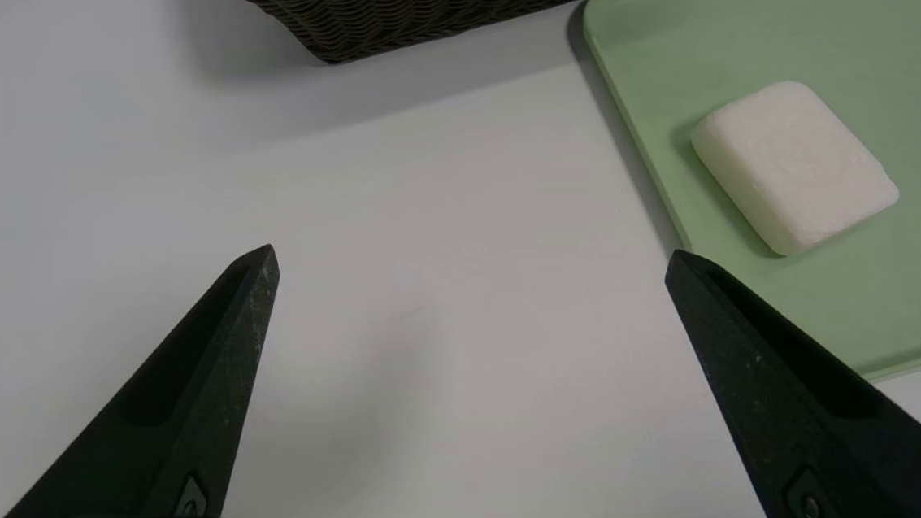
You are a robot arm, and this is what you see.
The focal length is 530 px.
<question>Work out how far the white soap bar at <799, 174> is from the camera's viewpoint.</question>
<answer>roughly 0.256 m</answer>
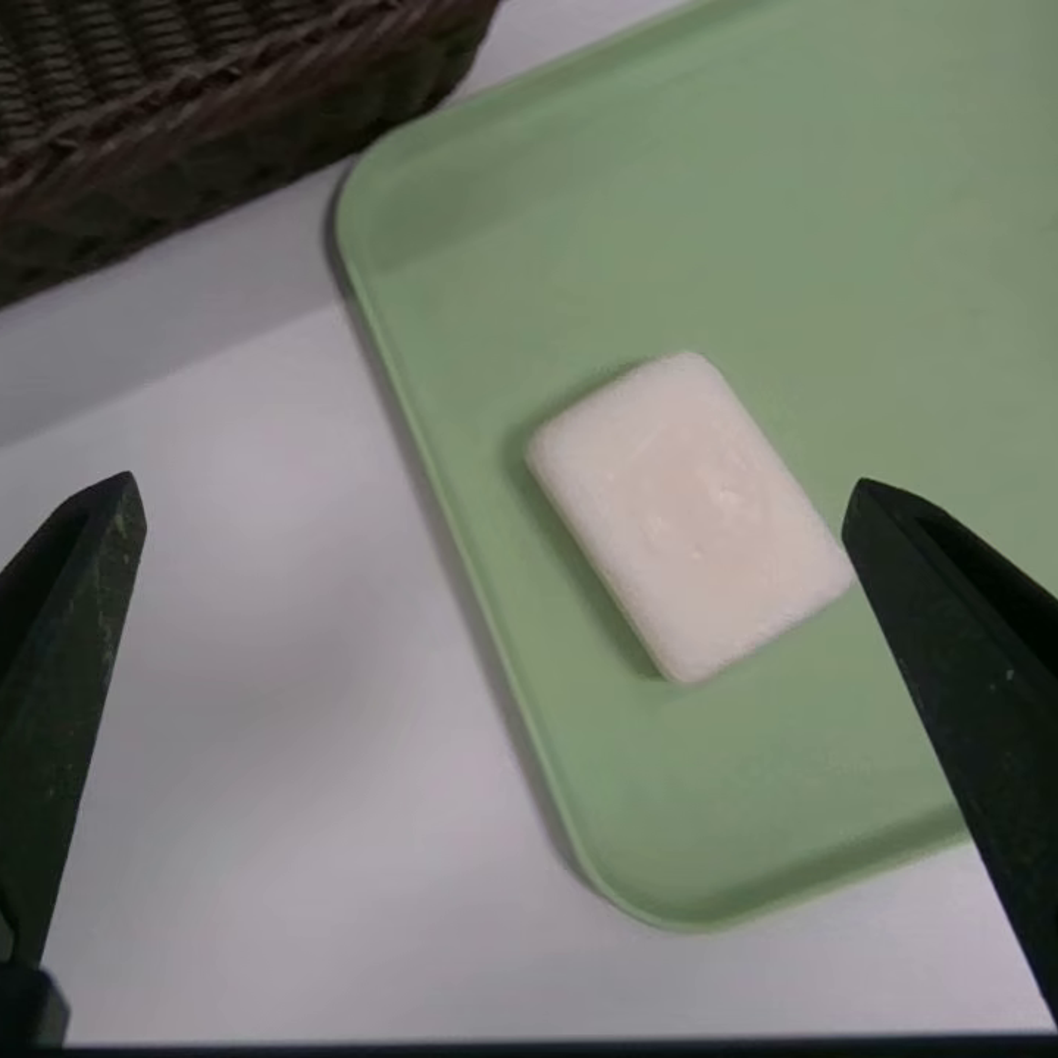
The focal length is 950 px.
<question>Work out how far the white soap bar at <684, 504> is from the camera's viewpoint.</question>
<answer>roughly 0.266 m</answer>
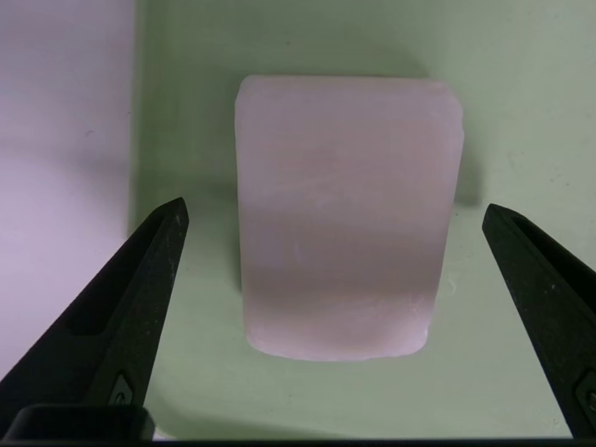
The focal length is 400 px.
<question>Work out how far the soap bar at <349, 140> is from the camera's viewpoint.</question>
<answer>roughly 0.101 m</answer>
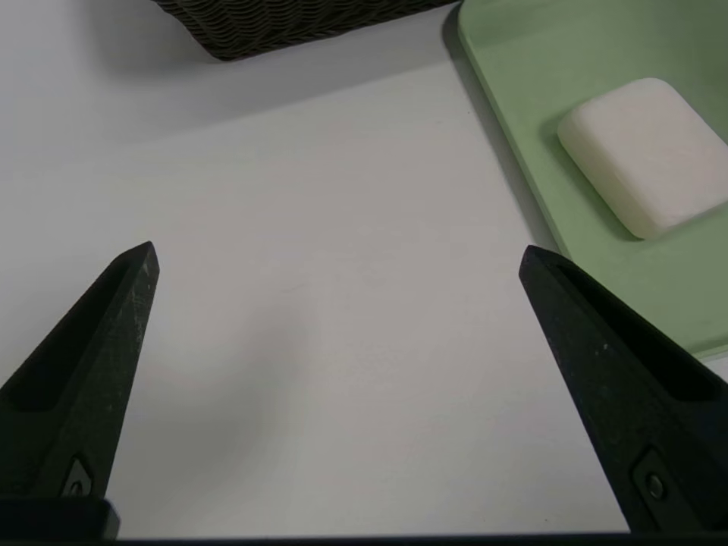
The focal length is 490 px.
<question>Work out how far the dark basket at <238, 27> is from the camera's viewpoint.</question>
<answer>roughly 0.314 m</answer>
